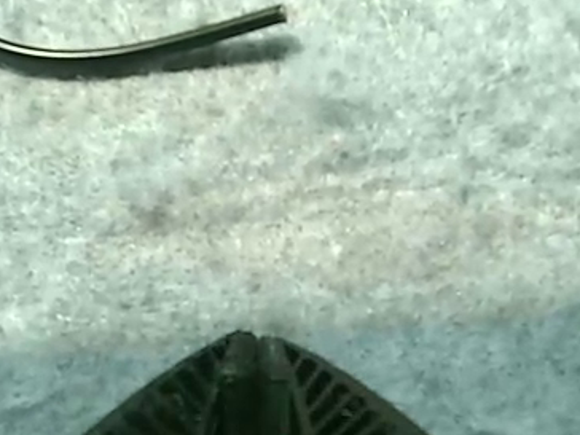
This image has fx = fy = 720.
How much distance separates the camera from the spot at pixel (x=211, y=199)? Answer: The spot at pixel (x=211, y=199) sits about 0.14 meters away.
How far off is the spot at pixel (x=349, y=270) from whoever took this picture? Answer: Roughly 0.14 meters from the viewpoint.
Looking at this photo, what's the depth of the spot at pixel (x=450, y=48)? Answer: The camera is 0.14 meters from the spot at pixel (x=450, y=48).
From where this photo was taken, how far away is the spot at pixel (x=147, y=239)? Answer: About 0.14 meters from the camera.
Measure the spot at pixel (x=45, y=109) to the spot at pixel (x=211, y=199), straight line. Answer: Just about 0.04 meters.
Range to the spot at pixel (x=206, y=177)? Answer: 0.14 meters or so.
